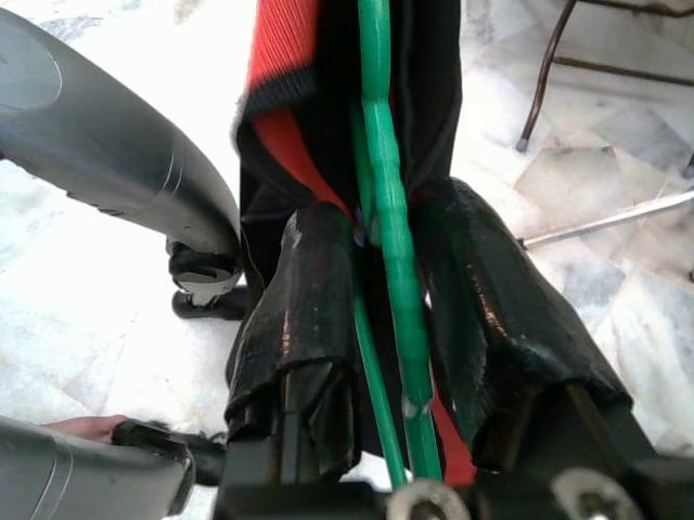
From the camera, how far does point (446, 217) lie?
7.4cm

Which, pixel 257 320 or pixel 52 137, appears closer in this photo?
pixel 257 320

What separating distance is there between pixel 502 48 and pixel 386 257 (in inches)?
53.27

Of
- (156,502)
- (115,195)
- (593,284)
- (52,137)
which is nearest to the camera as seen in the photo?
(52,137)

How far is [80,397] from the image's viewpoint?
751 millimetres

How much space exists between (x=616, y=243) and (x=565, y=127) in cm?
33.4

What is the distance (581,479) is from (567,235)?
951 millimetres

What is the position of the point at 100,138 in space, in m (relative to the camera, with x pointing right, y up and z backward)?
(-0.169, 0.078, -0.301)

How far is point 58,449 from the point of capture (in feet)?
0.941

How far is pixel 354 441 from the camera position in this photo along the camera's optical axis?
0.225ft

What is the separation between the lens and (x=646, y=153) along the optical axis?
1.129 meters

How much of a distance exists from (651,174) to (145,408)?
4.156ft

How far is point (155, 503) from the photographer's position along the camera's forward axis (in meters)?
0.389

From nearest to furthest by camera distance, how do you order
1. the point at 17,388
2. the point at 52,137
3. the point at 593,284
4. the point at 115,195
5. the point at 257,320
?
the point at 257,320, the point at 52,137, the point at 115,195, the point at 17,388, the point at 593,284

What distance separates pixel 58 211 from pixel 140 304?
27.8 cm

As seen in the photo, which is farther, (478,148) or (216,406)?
(478,148)

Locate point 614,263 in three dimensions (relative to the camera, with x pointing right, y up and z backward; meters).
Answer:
(0.611, -0.028, -0.986)

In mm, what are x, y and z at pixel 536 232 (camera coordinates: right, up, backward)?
(435, 44, -992)

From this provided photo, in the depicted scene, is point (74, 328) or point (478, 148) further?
point (478, 148)

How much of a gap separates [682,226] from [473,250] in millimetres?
1268

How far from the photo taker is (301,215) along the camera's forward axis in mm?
80

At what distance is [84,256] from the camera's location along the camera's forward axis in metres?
0.850

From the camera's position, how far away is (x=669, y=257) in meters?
1.013
